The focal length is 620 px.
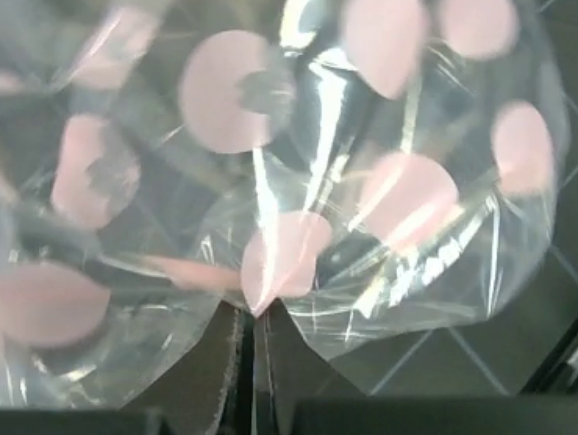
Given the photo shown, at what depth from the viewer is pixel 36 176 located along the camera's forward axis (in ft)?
1.011

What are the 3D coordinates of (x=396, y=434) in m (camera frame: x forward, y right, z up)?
(0.033, 0.006, -0.012)

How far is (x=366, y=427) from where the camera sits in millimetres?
33

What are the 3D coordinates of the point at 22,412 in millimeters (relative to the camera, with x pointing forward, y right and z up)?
(34, -15, -11)

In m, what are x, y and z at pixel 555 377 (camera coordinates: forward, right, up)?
(0.405, 0.175, -0.105)

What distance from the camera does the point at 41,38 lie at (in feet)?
1.037

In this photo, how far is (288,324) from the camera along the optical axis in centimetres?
12.2

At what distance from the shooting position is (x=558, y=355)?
1.356ft

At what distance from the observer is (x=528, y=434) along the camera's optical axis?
0.109ft

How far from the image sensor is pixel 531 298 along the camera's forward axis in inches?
16.45

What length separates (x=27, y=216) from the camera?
0.299 metres

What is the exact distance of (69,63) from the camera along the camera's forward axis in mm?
314
